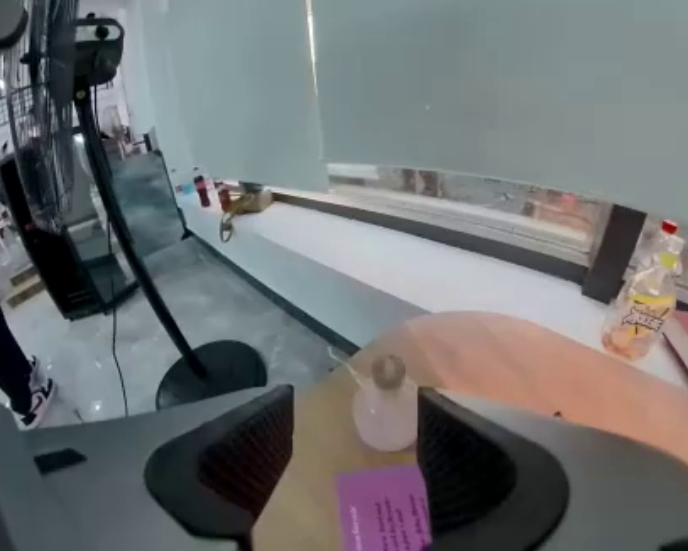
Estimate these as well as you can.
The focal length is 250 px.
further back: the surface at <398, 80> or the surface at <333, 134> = the surface at <333, 134>
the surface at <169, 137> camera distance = 1707 mm
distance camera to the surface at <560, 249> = 540 mm
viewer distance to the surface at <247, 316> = 1182 mm
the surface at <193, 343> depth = 1061 mm
